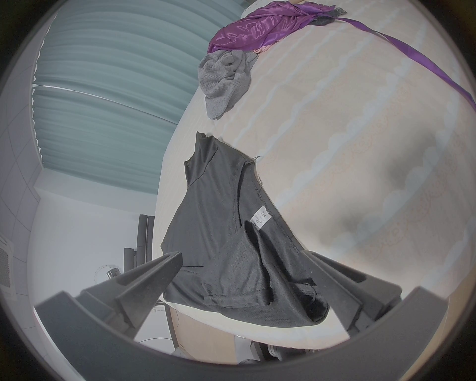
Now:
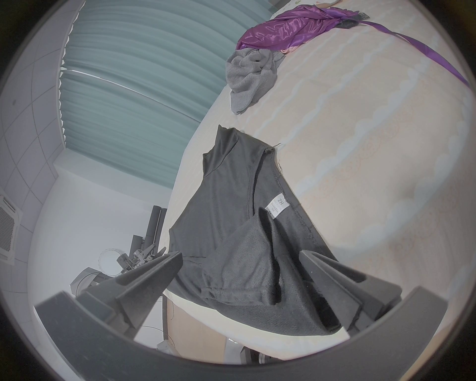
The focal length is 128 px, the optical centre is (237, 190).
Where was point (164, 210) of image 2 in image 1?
[151, 218]
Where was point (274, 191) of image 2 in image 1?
[257, 203]
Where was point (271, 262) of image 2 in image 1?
[261, 269]
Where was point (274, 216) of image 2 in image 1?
[258, 227]
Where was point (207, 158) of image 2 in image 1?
[189, 166]
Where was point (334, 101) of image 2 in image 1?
[308, 110]
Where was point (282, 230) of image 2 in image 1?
[268, 239]
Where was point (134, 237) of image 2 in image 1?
[126, 249]
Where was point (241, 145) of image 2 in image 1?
[221, 155]
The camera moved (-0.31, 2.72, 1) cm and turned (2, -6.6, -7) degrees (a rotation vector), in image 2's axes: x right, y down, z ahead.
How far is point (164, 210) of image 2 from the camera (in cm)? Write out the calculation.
Same point in image 1: (151, 218)
Lens distortion: too large to triangulate
Estimated depth: about 224.5 cm
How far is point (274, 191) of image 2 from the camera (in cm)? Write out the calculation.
Same point in image 1: (257, 203)
Lens distortion: small
Corrected for the turn = (257, 203) rotated by (-2, 6.6, 7) degrees = (270, 211)
Disparity in y = 211 - 191 = 20 px
Pixels from centre = 211 - 190 = 21 px
Depth = (focal length * move down - pixels from centre * move ahead) / disparity = (128 * 2.72 - 21 * 1) / 20 = (348.16 - 21) / 20 = 327.16 / 20 = 16.4 cm
